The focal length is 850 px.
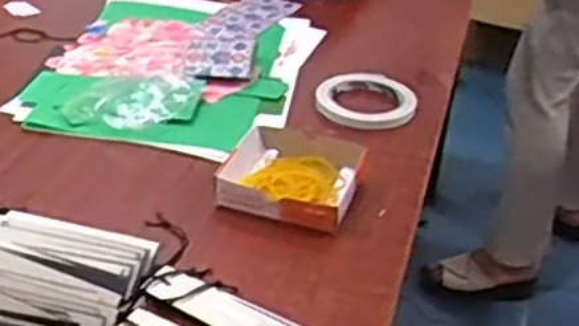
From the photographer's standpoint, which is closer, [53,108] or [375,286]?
[375,286]

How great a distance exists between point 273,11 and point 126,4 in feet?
0.650

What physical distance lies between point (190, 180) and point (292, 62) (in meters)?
0.290

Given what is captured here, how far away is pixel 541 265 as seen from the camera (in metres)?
1.869

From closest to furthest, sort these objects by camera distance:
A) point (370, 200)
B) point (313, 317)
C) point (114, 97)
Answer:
point (313, 317)
point (370, 200)
point (114, 97)

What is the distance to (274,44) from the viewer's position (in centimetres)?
103.4

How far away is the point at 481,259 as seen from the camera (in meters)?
1.794

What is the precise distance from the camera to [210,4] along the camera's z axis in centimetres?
114.9

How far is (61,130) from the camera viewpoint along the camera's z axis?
832 millimetres

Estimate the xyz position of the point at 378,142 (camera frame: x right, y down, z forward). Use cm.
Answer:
(8.9, -2.1, 84.9)

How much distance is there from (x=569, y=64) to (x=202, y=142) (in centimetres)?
111.1

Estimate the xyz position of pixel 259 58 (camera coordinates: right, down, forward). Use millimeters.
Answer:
(-35, -121, 983)

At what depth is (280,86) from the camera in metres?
0.948

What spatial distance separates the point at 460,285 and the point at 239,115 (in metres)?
1.074

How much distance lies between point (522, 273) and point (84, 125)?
1.266m

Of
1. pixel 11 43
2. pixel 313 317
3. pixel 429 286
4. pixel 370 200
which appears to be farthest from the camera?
pixel 429 286

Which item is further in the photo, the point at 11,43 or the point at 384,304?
the point at 11,43

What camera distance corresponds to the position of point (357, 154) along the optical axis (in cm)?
81.0

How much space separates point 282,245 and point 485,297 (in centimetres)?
123.2

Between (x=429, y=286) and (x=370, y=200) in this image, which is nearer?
(x=370, y=200)

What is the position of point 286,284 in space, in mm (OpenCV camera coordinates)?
(-2, 93, 651)

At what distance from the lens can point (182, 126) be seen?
85.2cm

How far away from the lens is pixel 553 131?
1838 millimetres
